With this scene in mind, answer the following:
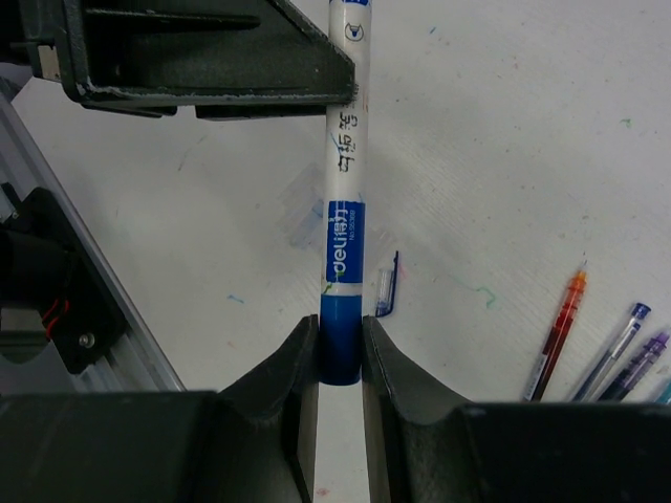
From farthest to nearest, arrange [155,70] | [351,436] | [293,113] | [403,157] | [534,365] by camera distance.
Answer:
[403,157], [351,436], [534,365], [293,113], [155,70]

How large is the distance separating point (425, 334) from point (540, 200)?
0.396 feet

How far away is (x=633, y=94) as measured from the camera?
10.70 inches

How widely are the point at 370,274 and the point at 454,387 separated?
98mm

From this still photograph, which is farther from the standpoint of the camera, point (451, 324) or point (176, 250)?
point (176, 250)

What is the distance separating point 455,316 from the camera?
0.283 m

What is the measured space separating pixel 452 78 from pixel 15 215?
0.450 meters

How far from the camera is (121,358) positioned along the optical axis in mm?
366

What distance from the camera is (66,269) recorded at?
0.378m

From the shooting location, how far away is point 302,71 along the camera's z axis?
0.131 metres

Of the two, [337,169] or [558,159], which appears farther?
[558,159]

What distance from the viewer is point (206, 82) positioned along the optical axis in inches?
5.21

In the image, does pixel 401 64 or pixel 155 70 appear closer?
pixel 155 70

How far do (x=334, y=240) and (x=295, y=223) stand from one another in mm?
202

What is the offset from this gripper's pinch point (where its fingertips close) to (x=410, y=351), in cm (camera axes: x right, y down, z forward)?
(4.8, 4.8, 13.9)

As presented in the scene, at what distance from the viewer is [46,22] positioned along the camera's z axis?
0.123 meters

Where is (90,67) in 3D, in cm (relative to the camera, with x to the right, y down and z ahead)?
(-7.4, -5.6, 11.9)

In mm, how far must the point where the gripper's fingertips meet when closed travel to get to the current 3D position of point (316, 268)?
175

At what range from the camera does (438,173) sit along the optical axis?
12.02 inches

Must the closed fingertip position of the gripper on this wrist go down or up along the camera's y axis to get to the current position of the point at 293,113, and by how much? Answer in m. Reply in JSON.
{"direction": "up", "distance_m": 0.079}

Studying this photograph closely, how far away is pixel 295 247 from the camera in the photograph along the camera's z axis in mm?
333

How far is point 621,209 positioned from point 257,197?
26.9 cm

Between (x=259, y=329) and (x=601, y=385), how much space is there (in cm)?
23.9

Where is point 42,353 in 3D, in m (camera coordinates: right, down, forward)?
(-0.294, 0.093, 0.397)

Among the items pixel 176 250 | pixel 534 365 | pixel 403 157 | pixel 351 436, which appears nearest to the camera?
pixel 534 365

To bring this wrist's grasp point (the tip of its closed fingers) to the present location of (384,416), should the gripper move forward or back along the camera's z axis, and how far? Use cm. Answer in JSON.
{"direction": "back", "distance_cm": 8.2}

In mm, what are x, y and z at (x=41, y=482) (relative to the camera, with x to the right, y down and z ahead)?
(-22, 16, 30)
